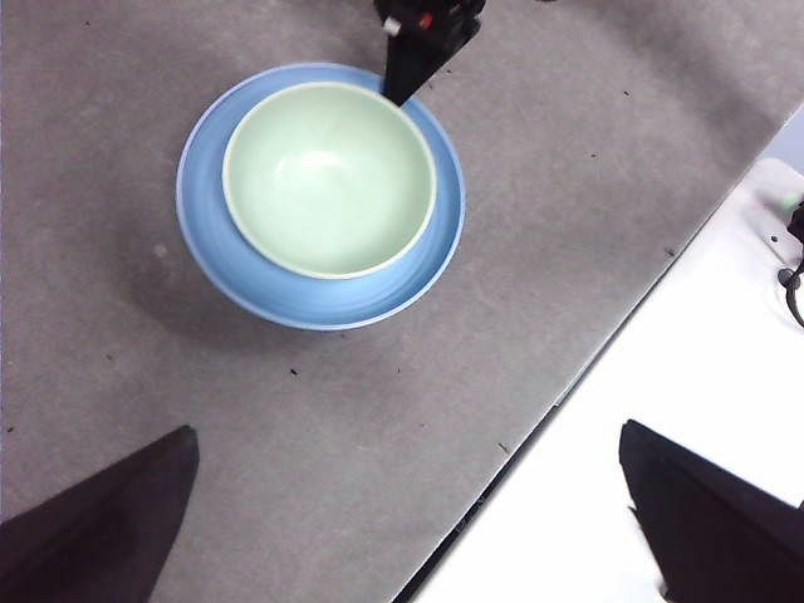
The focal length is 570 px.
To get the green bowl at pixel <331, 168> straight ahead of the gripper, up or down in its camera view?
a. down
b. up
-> b. up
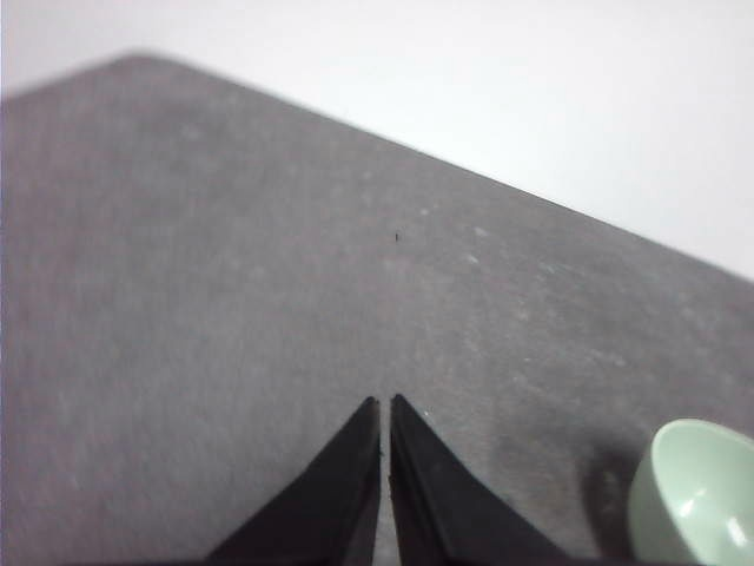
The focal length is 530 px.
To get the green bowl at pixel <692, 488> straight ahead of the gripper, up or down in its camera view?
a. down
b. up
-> a. down
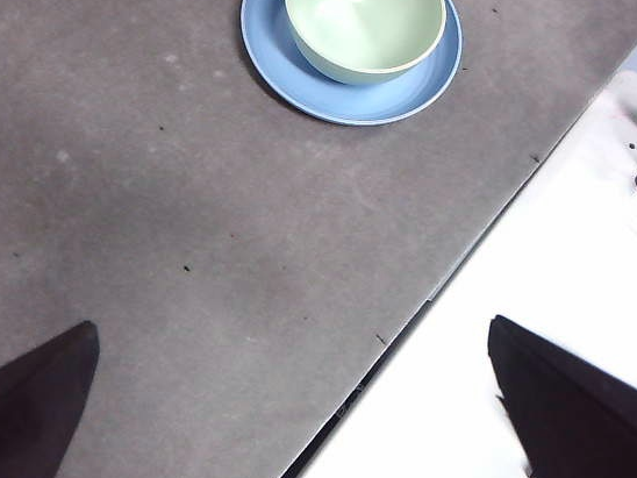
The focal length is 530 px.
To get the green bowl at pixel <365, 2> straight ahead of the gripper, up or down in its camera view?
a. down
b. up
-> b. up
